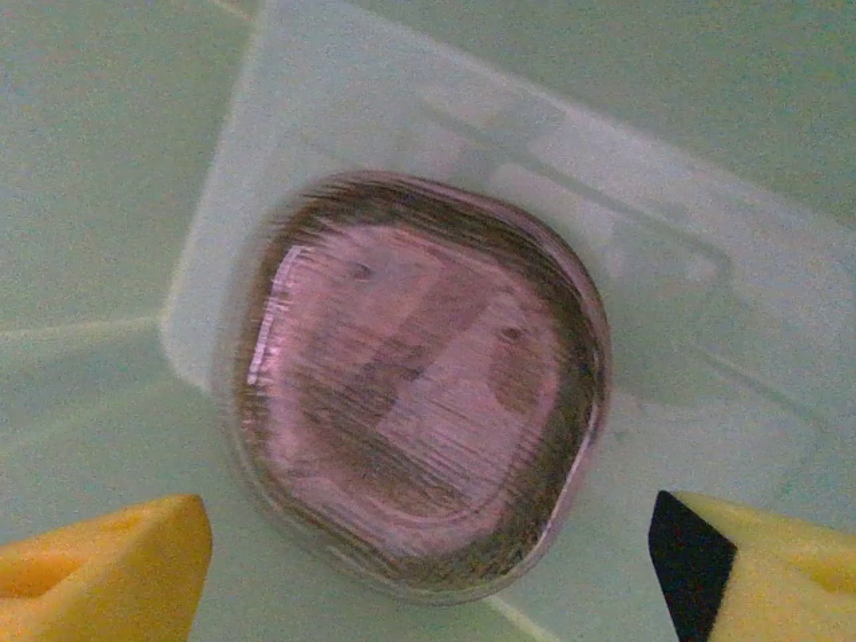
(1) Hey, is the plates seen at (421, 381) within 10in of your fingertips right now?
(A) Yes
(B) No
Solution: (A)
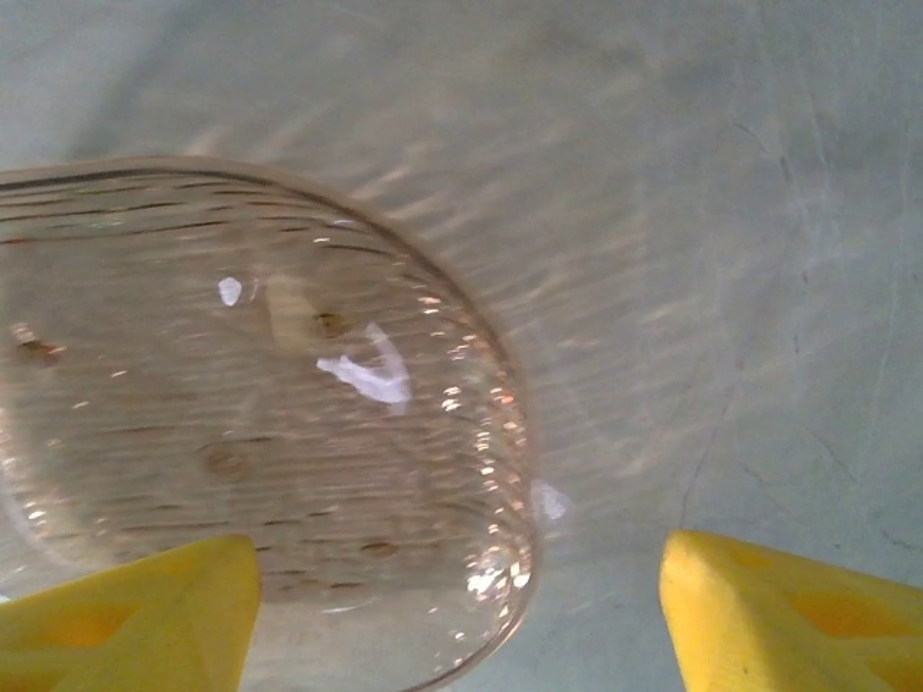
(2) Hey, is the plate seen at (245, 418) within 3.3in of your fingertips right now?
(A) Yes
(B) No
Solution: (A)
